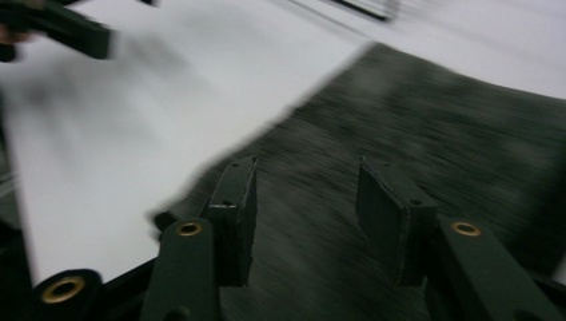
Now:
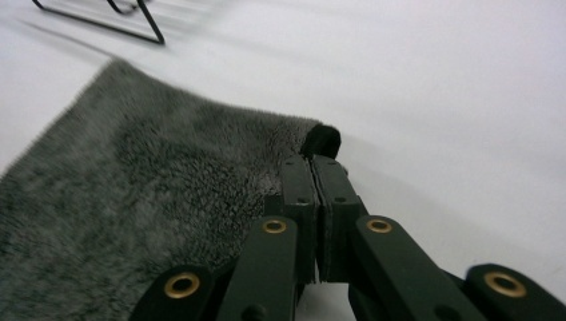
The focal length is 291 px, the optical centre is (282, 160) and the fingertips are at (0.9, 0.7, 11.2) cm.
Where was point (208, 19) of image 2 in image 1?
[430, 5]
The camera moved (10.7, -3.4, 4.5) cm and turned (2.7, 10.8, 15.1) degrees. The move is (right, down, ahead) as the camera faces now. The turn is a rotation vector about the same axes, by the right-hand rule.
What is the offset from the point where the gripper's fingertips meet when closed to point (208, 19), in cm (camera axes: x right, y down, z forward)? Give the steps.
In image 1: (430, 5)
Lens distortion: small
Without the rotation = (430, 5) rotated by (-2.7, -10.8, -15.1) degrees = (325, 7)
Parallax in x = 325 - 208 = 117 px
Pixels from centre = 325 - 282 = 43 px
Depth = (focal length * move right - pixels from centre * move ahead) / parallax = (291 * 10.7 - 43 * 4.5) / 117 = (3113.7 - 193.5) / 117 = 2920.2 / 117 = 25.0 cm
Right of the camera = (x - centre x) * depth / focal length = (208 - 282) * 25.0 / 291 = -6.4 cm
Down from the camera = (y - centre y) * depth / focal length = (19 - 160) * 25.0 / 291 = -12.1 cm
From the fingertips = (right, down, depth) - fingertips = (-6.4, -12.1, 25.0) - (0.9, 0.7, 11.2) = (-7.3, -12.8, 13.8) cm
Between the fingers? no
